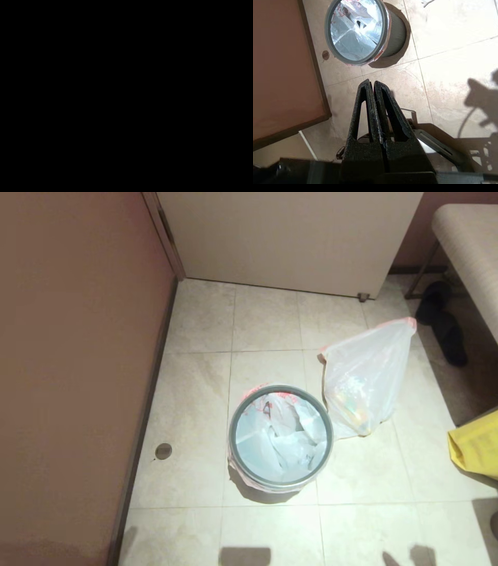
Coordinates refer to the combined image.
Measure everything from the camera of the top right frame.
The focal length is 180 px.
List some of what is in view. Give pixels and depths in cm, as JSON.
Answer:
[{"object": "bin", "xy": [397, 34], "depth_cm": 73.9}]

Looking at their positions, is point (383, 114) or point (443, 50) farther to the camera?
point (443, 50)

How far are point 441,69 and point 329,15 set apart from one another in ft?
1.634

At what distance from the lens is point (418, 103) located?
0.846 metres

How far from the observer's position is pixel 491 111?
71.7 cm

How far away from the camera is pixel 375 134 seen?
0.086 metres

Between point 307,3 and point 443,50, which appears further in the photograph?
point 307,3

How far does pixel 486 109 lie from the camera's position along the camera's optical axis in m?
0.723

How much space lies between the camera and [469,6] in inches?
27.66

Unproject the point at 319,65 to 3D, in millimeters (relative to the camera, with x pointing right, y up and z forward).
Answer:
(-355, 169, 1115)

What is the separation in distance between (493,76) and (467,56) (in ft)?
0.378

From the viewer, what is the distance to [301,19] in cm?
107.2

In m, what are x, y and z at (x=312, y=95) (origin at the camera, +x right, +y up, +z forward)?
(-0.374, -0.023, 1.047)

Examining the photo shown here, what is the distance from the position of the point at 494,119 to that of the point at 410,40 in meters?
0.456

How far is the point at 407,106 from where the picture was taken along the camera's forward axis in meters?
0.876

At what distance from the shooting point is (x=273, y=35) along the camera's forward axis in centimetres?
89.8

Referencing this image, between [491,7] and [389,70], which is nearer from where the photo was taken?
[491,7]

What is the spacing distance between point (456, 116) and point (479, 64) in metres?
0.220
